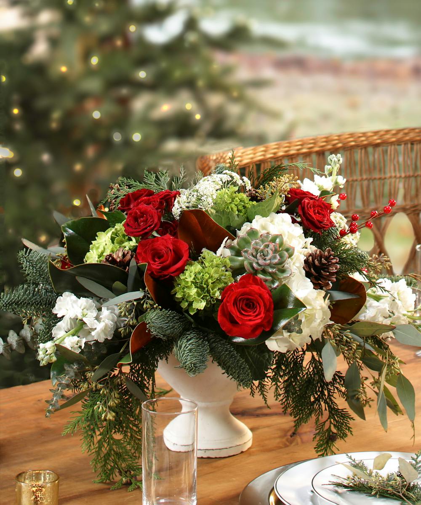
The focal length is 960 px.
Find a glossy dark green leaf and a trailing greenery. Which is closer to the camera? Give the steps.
Glossy dark green leaf: at (86, 272), depth ~ 141.7 cm
Trailing greenery: at (311, 397), depth ~ 157.4 cm
Comparison: 141.7 < 157.4
Closer: glossy dark green leaf
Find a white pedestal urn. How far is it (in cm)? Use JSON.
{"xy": [209, 412], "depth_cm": 153.5}
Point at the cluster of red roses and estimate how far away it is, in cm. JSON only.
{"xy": [150, 221], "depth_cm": 142.3}
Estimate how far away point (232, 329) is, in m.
1.33
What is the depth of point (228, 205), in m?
1.45
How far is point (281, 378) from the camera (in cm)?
152.7
